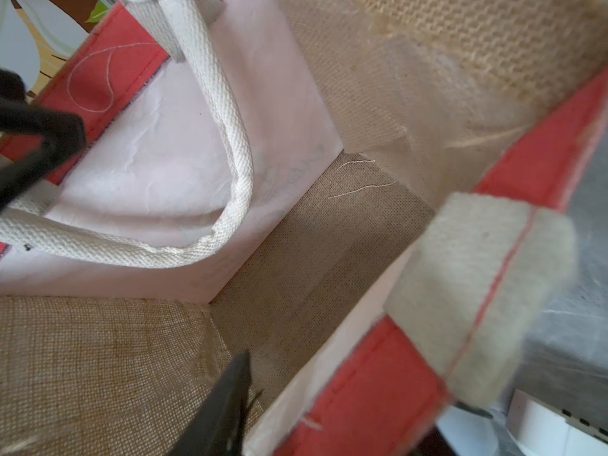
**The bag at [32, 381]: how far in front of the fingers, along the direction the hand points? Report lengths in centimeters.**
About 4.4 cm.

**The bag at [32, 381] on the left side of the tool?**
yes

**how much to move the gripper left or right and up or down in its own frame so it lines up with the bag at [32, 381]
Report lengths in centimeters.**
Left 15.8 cm / down 7.4 cm.

